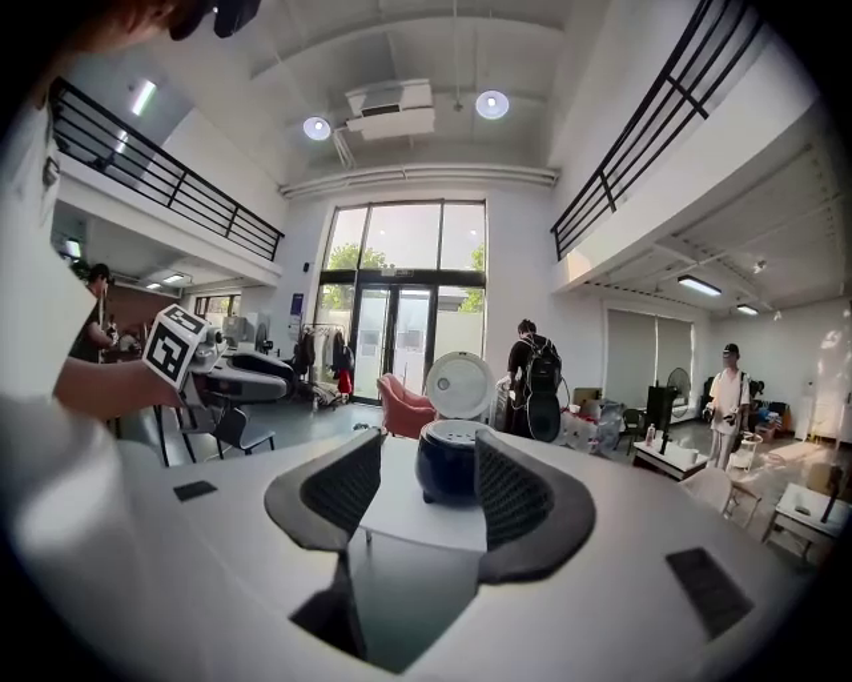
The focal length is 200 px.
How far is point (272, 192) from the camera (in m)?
3.514
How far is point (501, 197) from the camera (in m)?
3.515
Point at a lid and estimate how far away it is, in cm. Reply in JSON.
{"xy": [459, 382], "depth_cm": 76.8}
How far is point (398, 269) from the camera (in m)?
3.875
